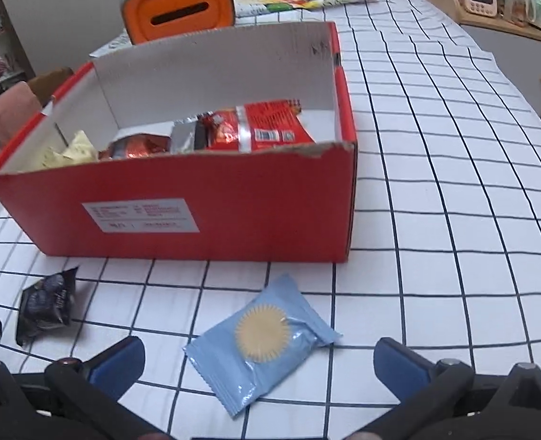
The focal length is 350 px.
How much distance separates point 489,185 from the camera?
0.289 meters

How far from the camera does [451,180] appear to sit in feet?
0.974

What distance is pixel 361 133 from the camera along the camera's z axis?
0.355 metres

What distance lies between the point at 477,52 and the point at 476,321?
1.599 ft

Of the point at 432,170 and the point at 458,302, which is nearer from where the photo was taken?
the point at 458,302

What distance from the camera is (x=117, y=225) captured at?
0.241 metres

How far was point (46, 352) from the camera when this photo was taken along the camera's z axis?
22.8cm

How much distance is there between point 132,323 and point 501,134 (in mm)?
421

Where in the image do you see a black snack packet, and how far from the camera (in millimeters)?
(47, 303), 224 millimeters

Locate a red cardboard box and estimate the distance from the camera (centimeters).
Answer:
[230, 200], 20.8 centimeters

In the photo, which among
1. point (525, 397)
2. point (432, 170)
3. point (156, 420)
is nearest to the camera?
point (525, 397)

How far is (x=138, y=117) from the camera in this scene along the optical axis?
41.3 cm

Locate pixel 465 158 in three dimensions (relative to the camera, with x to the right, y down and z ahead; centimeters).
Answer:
(19.5, -6.6, 31.5)

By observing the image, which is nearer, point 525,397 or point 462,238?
point 525,397

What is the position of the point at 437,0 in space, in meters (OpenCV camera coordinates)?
(0.377, -0.508, 0.627)

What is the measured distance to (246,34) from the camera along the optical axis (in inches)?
13.00

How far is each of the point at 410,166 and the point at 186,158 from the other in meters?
0.220

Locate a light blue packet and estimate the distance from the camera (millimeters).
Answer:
[264,341], 203 millimeters

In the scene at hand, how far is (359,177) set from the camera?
0.310 metres
